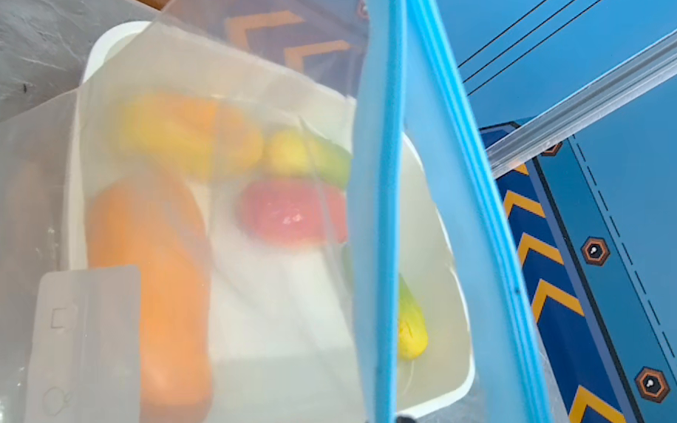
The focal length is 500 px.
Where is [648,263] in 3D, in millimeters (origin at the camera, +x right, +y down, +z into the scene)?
(482, 75, 728)

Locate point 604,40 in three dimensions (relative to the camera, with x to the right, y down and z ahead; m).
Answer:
(0.401, -0.241, 0.685)

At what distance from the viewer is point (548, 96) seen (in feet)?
2.608

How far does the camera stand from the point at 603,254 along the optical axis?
0.778m

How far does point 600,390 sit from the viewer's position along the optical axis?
0.758 metres

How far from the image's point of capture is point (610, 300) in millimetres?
763

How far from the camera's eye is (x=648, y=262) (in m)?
0.728

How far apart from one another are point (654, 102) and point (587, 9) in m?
0.233

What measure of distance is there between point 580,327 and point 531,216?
195mm

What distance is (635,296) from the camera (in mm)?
736

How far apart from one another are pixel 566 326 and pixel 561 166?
0.850ft

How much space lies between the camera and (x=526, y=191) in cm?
89.3

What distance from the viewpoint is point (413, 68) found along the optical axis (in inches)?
2.99

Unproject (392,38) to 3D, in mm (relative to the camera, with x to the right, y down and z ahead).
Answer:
(8, -24, 72)

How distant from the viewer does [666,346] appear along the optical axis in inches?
27.49
